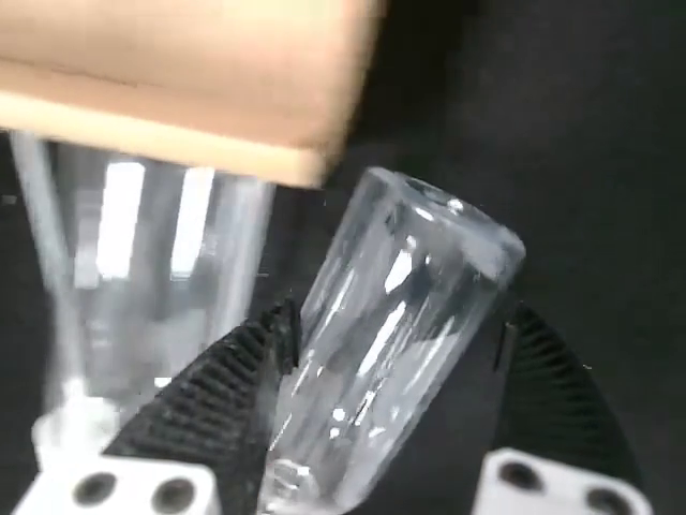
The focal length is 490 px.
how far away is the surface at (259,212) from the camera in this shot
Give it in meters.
0.139 m
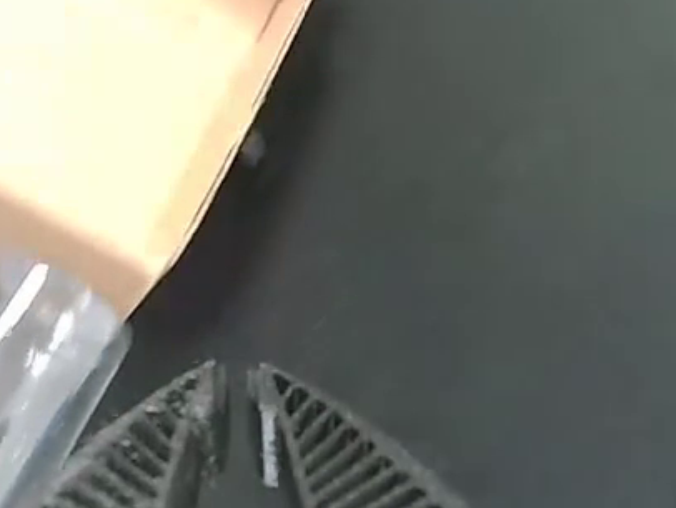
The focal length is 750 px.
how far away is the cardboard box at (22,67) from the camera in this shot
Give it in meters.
0.209 m
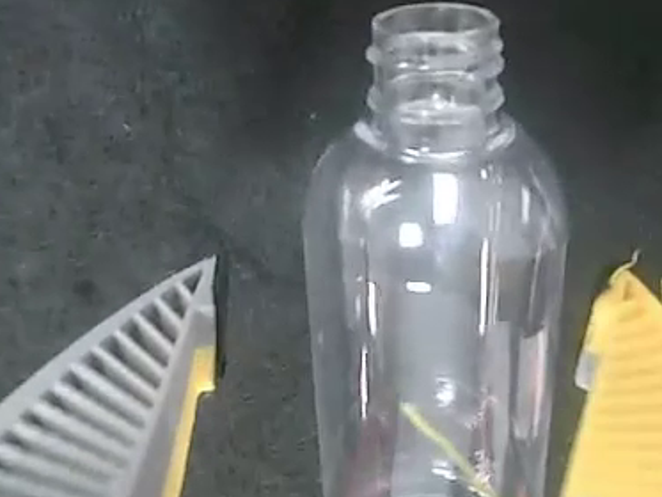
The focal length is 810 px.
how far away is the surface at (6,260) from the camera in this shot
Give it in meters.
0.158 m
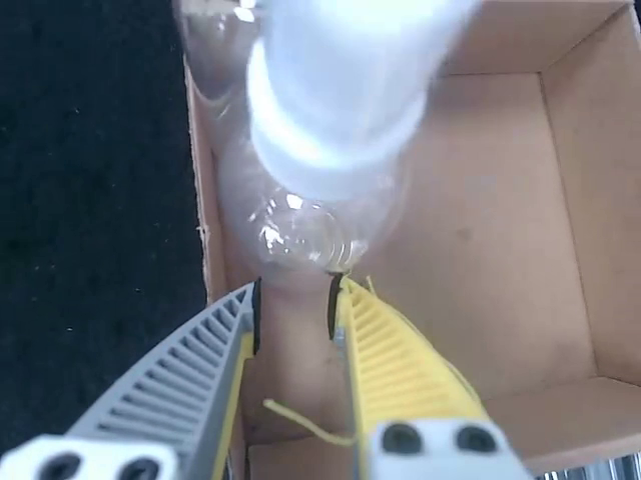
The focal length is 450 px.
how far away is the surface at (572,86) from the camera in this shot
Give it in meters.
0.193 m
